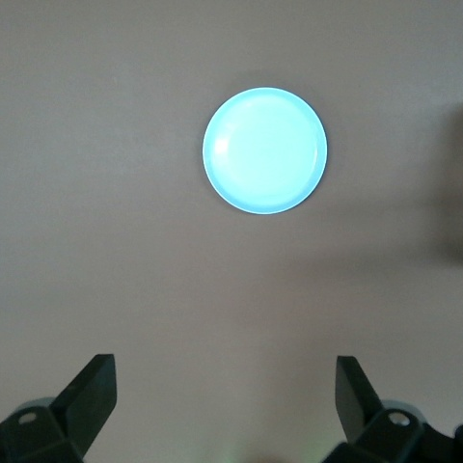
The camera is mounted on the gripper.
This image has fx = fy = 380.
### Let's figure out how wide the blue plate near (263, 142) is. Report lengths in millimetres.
186 millimetres.

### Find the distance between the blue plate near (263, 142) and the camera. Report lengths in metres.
0.572 metres.

